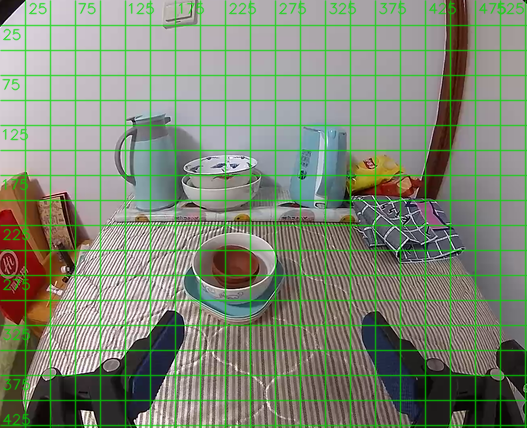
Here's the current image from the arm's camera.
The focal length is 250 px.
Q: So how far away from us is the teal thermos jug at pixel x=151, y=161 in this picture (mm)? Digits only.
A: 544
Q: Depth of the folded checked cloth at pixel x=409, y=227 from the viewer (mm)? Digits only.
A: 511
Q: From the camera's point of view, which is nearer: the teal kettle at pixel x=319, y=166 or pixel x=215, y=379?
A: pixel x=215, y=379
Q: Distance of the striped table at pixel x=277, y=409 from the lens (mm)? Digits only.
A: 226
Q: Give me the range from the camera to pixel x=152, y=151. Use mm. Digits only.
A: 537
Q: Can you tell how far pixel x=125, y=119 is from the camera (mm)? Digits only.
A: 602
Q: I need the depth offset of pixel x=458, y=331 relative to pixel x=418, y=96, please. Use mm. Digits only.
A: -301
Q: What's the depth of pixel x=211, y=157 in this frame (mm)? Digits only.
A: 667
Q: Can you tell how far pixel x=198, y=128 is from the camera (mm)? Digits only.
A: 643
